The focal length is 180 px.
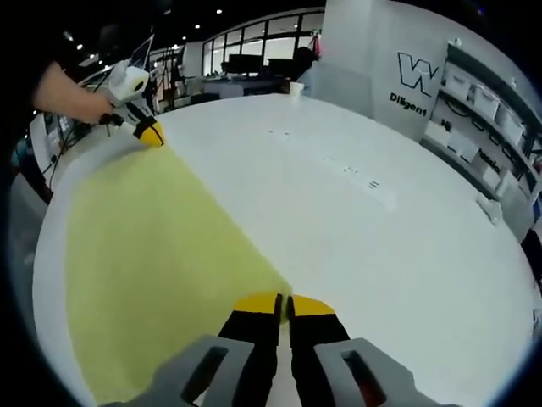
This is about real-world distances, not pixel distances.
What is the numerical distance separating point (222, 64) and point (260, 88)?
3.200 meters

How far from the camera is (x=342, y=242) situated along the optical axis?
165mm

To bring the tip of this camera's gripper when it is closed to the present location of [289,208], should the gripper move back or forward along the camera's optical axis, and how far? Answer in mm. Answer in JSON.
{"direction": "forward", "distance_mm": 64}

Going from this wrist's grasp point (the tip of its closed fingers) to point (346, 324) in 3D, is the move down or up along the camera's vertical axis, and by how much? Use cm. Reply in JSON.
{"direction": "down", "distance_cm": 2.9}

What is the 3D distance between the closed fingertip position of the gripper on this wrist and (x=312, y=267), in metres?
0.024

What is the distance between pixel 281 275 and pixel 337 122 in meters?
0.512

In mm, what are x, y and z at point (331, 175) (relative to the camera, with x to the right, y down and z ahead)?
(74, -52, 249)

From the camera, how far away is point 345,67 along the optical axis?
5.568 ft

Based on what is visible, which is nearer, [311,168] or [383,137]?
[311,168]

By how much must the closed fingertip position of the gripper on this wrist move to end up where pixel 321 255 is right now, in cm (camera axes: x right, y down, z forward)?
(2.5, -1.7, 2.5)

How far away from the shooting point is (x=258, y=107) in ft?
1.730

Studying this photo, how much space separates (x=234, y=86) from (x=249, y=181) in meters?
2.222

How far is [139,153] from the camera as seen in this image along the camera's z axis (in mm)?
254

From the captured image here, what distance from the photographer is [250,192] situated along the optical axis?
0.204m

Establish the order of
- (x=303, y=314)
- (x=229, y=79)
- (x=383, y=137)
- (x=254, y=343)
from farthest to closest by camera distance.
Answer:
(x=229, y=79) → (x=383, y=137) → (x=303, y=314) → (x=254, y=343)

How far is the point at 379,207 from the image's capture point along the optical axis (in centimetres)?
21.1

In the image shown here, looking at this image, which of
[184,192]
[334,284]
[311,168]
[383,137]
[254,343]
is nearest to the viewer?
[254,343]

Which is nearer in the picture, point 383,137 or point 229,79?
point 383,137

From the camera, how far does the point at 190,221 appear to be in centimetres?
15.8

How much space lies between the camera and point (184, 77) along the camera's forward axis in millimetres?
2075

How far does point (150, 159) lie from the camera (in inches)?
9.35

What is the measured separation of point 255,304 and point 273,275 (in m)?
0.046

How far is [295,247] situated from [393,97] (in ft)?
8.149

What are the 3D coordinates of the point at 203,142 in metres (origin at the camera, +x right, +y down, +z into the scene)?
(-0.143, -0.129, 0.295)

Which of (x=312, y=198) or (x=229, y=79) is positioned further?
(x=229, y=79)

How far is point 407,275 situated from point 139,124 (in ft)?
1.512

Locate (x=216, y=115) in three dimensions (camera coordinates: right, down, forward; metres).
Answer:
(-0.183, -0.276, 0.438)
